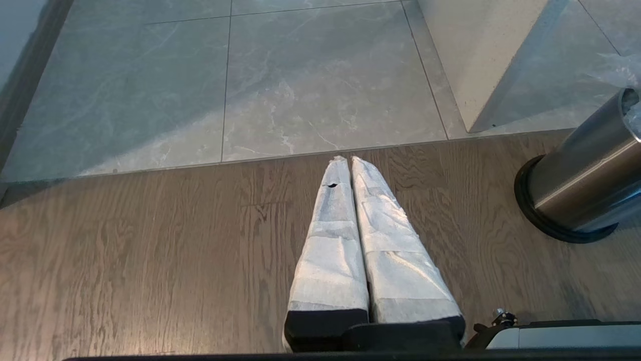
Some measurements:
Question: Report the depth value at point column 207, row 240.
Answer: I'd estimate 75.8 cm.

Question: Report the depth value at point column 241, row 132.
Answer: I'd estimate 90.3 cm.

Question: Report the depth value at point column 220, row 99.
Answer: I'd estimate 96.3 cm.

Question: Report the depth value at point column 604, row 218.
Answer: I'd estimate 64.6 cm.

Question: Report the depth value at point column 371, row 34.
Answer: I'd estimate 107.5 cm.

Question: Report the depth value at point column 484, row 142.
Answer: I'd estimate 86.0 cm.

